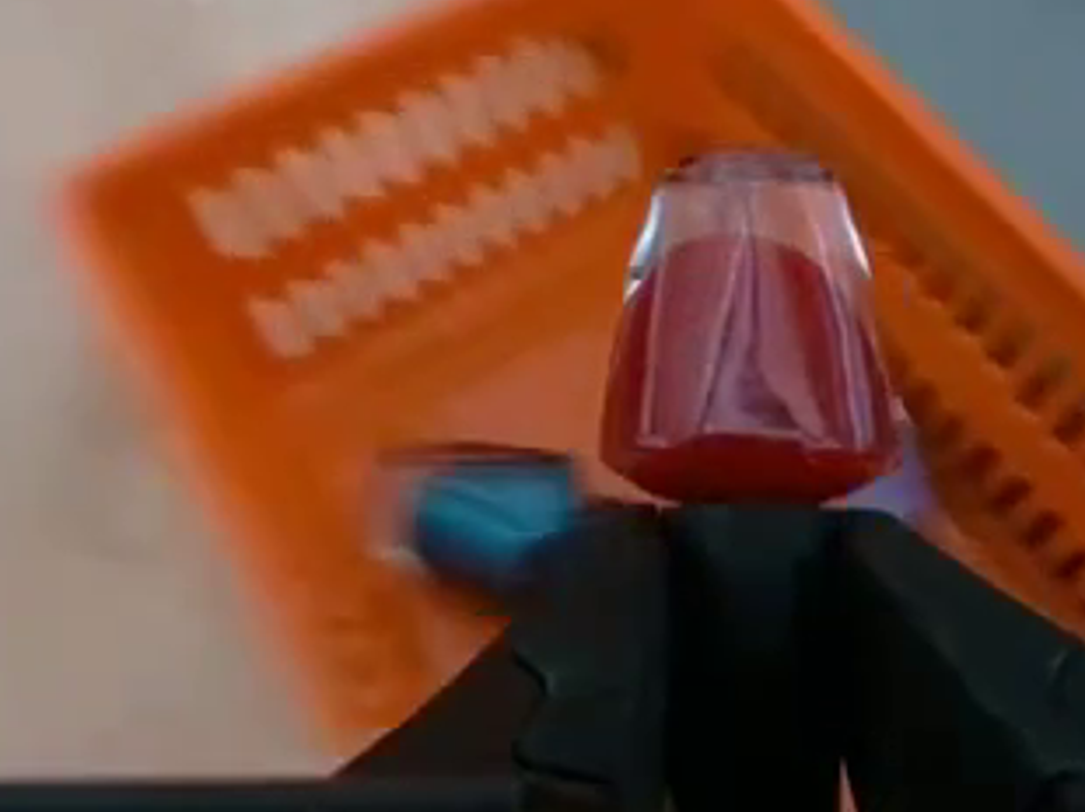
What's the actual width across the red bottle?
0.021 meters
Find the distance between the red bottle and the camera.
0.091 meters
